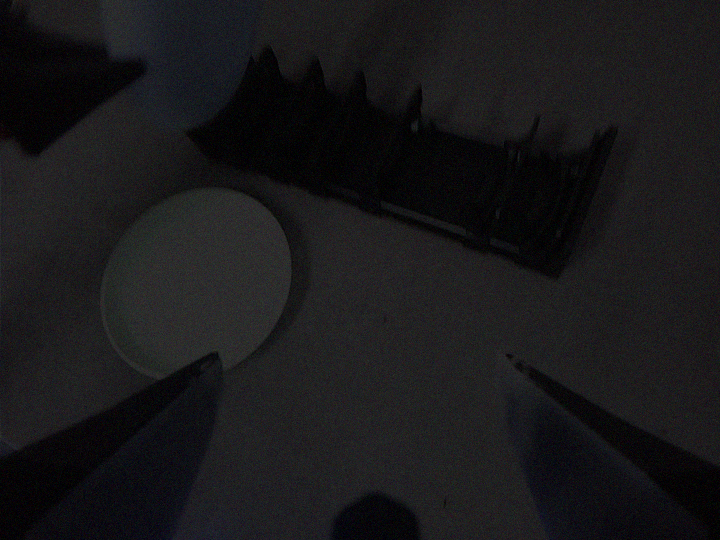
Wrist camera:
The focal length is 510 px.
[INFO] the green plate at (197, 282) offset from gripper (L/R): 178 millimeters to the left
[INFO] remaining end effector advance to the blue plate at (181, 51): 266 millimeters
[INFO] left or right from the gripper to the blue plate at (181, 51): Left
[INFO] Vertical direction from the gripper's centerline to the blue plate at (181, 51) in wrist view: Up
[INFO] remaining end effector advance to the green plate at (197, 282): 373 millimeters
